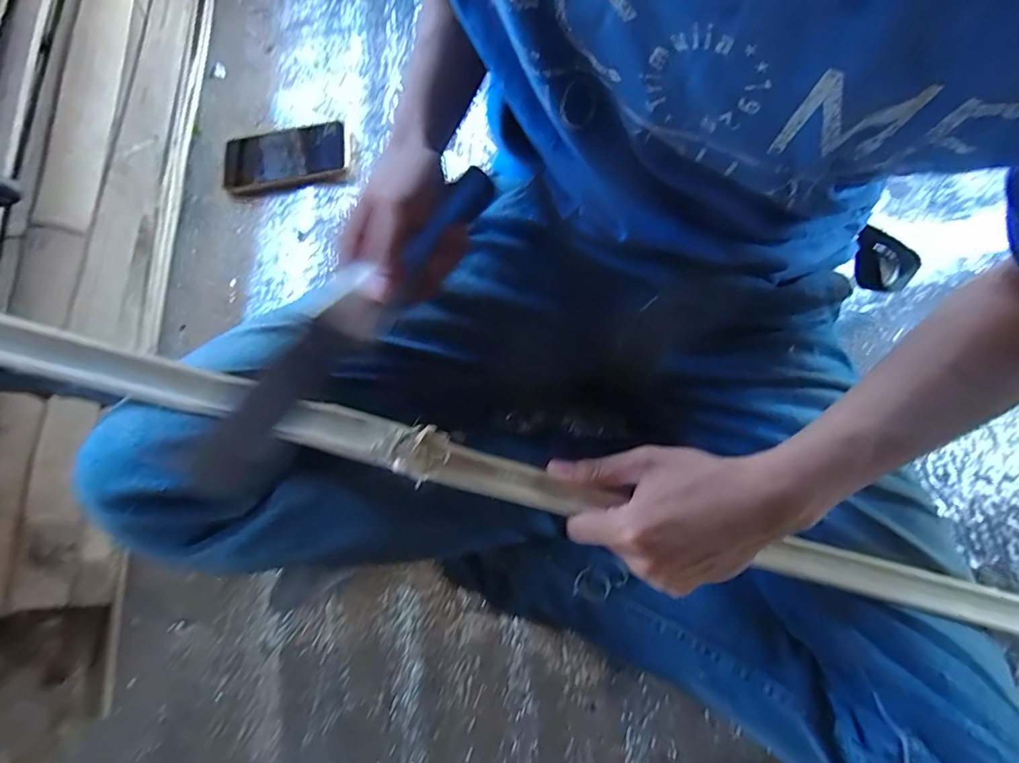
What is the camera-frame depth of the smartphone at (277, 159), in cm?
58.8
